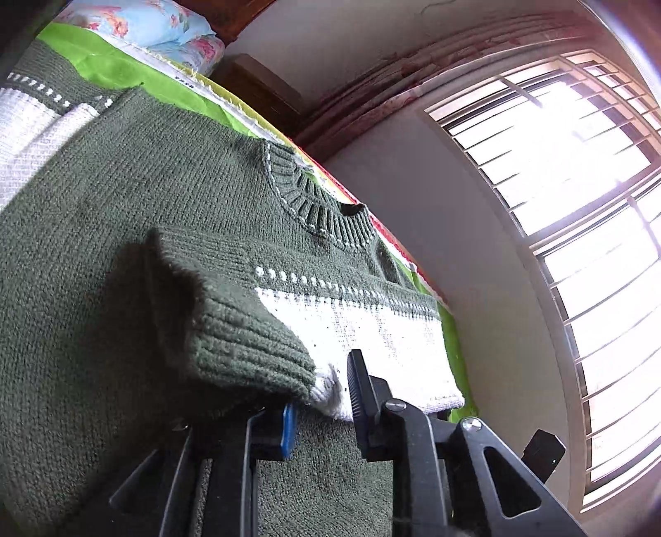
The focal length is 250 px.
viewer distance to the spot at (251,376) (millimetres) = 74
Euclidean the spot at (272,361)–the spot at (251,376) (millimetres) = 9
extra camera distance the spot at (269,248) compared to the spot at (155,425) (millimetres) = 76
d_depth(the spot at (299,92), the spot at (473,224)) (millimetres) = 570
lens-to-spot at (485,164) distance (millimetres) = 704
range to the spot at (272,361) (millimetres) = 80
